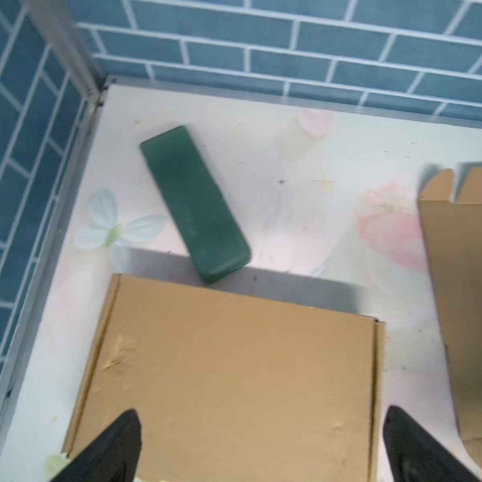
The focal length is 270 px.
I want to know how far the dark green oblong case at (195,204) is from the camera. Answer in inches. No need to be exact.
Roughly 13 in from the viewpoint.
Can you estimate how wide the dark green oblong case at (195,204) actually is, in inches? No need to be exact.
Something like 3 in.
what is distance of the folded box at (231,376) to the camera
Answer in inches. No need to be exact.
The depth is 10 in.
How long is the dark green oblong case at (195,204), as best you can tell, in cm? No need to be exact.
around 20 cm
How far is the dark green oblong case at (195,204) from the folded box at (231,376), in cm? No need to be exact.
Looks like 19 cm.
